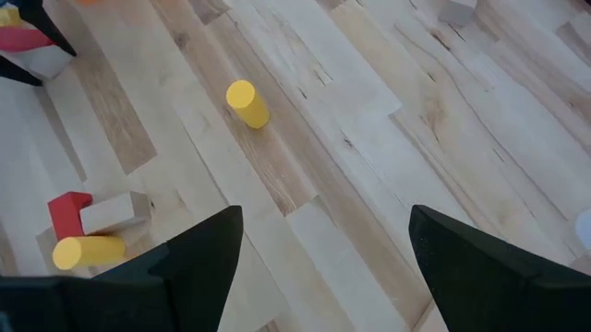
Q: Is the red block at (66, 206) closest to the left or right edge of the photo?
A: left
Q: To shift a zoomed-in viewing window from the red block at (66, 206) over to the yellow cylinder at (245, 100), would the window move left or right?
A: right
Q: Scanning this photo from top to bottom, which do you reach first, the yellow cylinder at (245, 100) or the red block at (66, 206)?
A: the yellow cylinder
